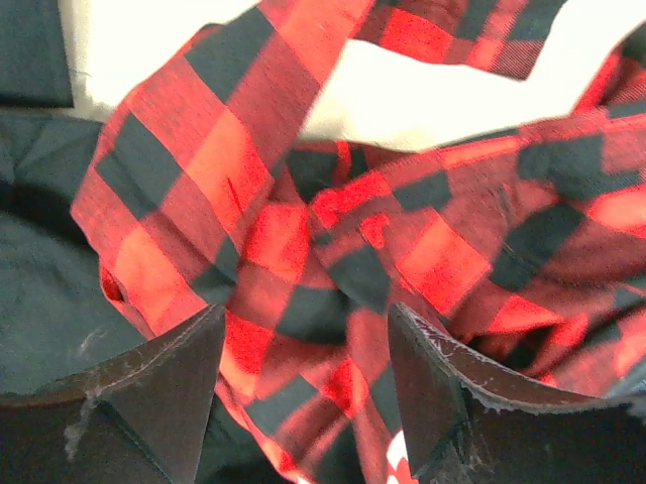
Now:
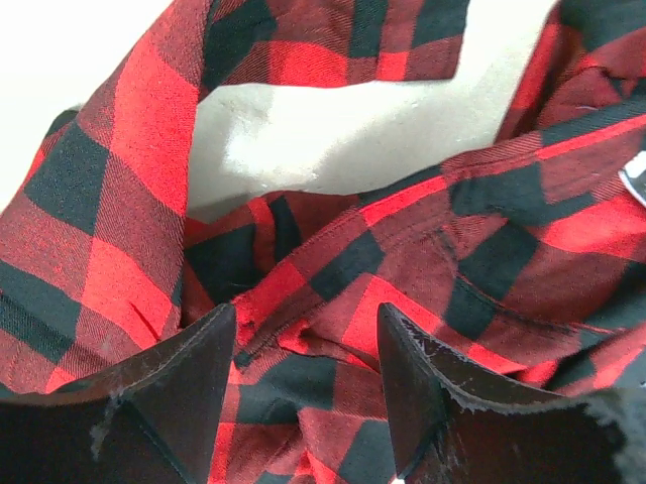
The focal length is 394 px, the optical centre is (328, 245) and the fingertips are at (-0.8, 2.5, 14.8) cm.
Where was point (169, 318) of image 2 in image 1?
[257, 195]
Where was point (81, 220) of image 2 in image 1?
[221, 87]
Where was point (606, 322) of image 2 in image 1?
[640, 282]
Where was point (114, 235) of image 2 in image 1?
[243, 107]
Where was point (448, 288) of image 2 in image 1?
[499, 241]
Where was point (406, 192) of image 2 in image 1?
[483, 145]
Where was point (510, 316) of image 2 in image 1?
[549, 277]
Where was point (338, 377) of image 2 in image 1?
[391, 293]
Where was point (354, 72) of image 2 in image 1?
[453, 52]
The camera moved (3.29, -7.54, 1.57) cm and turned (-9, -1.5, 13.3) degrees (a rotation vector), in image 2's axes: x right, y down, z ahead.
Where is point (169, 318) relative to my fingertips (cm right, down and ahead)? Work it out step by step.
Match in image 1: (257, 195)
Lens distortion: small
With the camera's turn undone = (257, 195) rotated by (9, 1.5, -13.3) degrees = (249, 148)
Disparity in y = 148 - 318 = -170 px
Pixels from centre = 148 - 245 = -97 px
Depth = (focal length * move down - pixels from centre * move ahead) / disparity = (394 * (-7.54) - (-97) * 1.57) / (-170) = (-2970.76 - (-152.29)) / (-170) = -2818.47 / (-170) = 16.6 cm
Right of the camera = (x - centre x) * depth / focal length = (169 - 328) * 16.6 / 394 = -6.7 cm
Down from the camera = (y - centre y) * depth / focal length = (318 - 245) * 16.6 / 394 = 3.1 cm
Offset = (right, down, depth) - fingertips = (-6.7, 3.1, 16.6) - (-0.8, 2.5, 14.8) = (-5.9, 0.6, 1.8) cm
Between the fingers? no
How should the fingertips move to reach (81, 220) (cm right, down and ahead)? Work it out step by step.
Match in image 1: (221, 87)
Lens distortion: small
With the camera's turn undone = (221, 87) rotated by (9, 1.5, -13.3) degrees = (181, 43)
Disparity in y = 43 - 220 = -177 px
Pixels from centre = 43 - 245 = -202 px
Depth = (focal length * move down - pixels from centre * move ahead) / disparity = (394 * (-7.54) - (-202) * 1.57) / (-177) = (-2970.76 - (-317.14)) / (-177) = -2653.62 / (-177) = 15.0 cm
Right of the camera = (x - centre x) * depth / focal length = (81 - 328) * 15.0 / 394 = -9.4 cm
Down from the camera = (y - centre y) * depth / focal length = (220 - 245) * 15.0 / 394 = -1.0 cm
Offset = (right, down, depth) - fingertips = (-9.4, -1.0, 15.0) - (-0.8, 2.5, 14.8) = (-8.6, -3.5, 0.2) cm
Between the fingers? no
